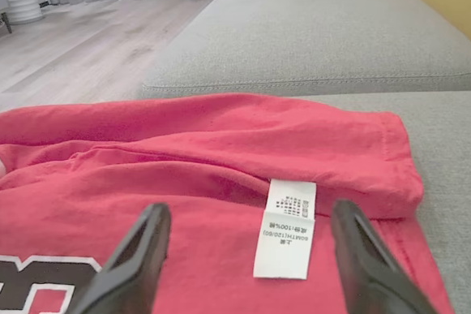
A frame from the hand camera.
Could a parallel gripper set to 4 centimetres close around the white care label? (Y/N) -> Y
Of the two, the grey cushion @ x=311, y=31 and the white care label, which is closest to the camera? -> the white care label
